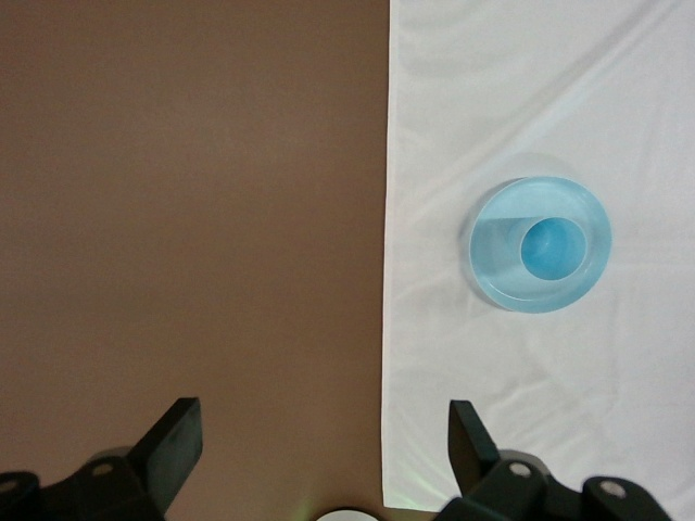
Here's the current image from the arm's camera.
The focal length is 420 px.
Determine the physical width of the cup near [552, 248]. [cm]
8.0 cm or so.
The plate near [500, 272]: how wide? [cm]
Around 18.6 cm, I'd say.
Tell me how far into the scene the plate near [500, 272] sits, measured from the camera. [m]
0.571 m.
